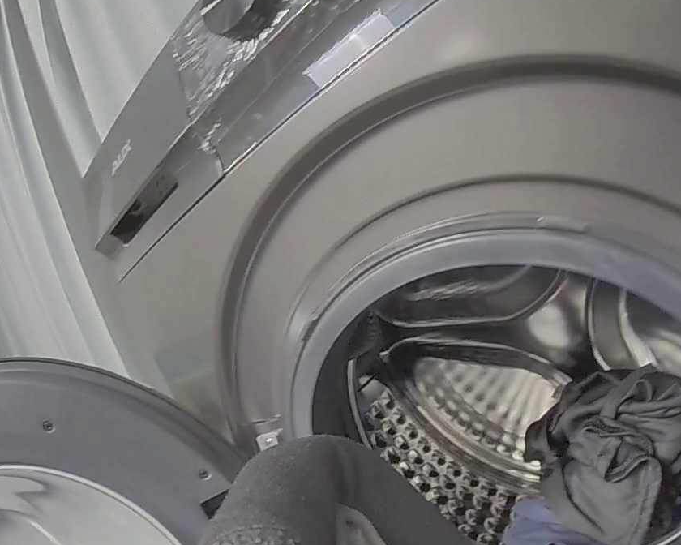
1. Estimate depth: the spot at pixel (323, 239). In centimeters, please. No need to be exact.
It's 25 centimeters away.
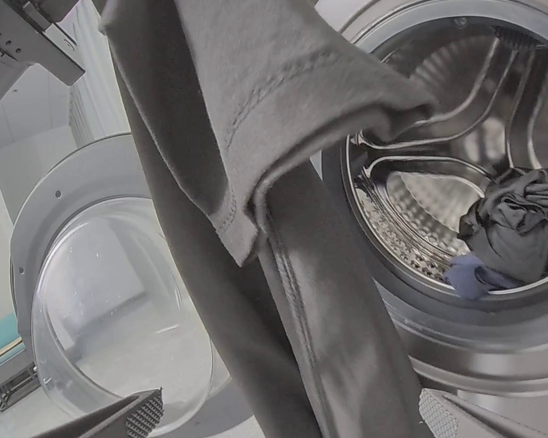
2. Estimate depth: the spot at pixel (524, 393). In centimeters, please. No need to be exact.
It's 18 centimeters away.
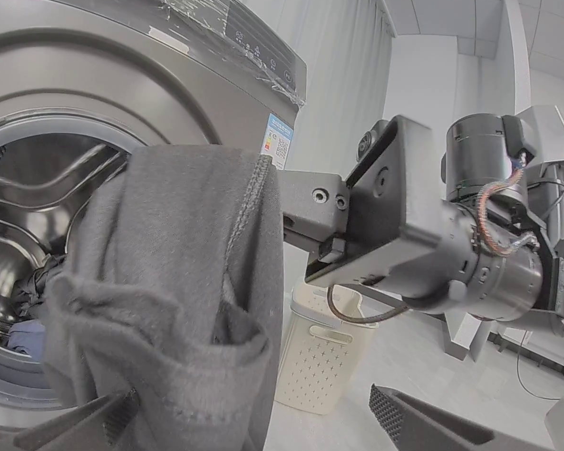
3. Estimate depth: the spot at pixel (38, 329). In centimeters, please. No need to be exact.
It's 22 centimeters away.
